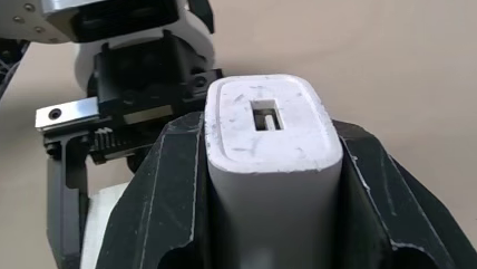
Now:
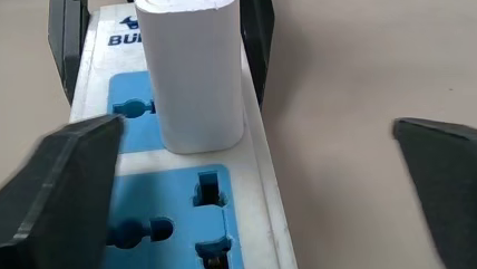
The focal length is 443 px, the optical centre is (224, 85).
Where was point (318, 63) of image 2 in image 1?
hidden
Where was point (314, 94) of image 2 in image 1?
hidden
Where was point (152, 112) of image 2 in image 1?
out of view
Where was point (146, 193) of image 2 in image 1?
out of view
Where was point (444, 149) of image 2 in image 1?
on the gripper
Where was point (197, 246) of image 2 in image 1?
out of view
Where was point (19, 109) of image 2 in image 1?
out of view
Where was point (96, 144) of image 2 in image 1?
on the gripper
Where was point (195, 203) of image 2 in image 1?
out of view
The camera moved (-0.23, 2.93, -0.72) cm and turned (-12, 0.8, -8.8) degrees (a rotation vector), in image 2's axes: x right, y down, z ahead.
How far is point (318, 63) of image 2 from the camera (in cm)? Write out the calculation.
In image 1: hidden, so can't triangulate
Estimated depth ≈ 19.3 cm
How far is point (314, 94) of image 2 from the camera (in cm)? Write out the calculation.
In image 1: hidden, so can't triangulate
Estimated depth ≈ 17.9 cm
